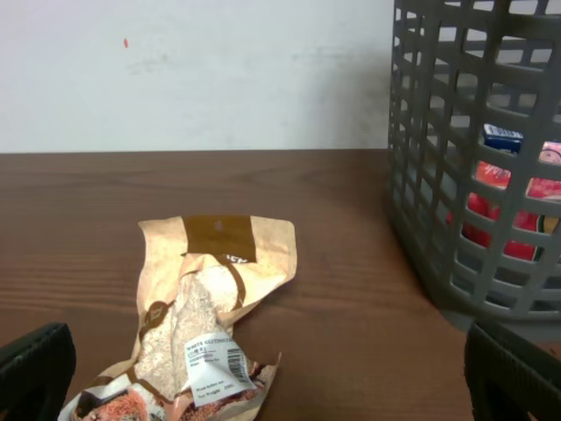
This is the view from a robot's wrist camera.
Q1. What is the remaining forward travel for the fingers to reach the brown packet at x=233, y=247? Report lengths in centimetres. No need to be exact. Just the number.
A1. 22

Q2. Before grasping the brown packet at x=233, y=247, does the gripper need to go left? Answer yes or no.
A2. yes

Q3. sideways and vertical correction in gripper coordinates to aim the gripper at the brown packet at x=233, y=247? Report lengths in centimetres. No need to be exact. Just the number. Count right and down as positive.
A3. (-2, 11)

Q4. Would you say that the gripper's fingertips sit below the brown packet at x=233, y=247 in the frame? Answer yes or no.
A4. yes

